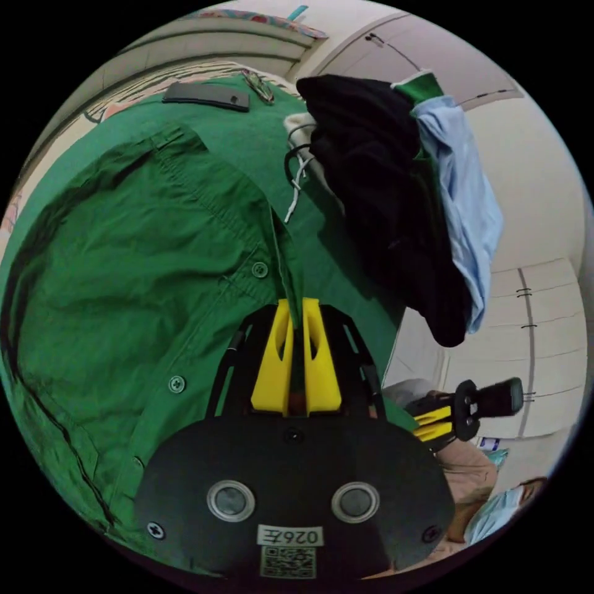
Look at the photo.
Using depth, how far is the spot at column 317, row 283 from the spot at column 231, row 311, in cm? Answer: 13.9 centimeters.
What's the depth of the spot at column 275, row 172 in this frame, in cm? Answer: 24.8 centimeters.
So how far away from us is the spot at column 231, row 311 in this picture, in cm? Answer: 18.7 centimeters.
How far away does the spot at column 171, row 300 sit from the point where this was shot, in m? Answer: 0.152 meters.
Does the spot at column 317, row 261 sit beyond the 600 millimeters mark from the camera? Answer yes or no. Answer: No.
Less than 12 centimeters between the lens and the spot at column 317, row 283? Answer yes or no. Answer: No.
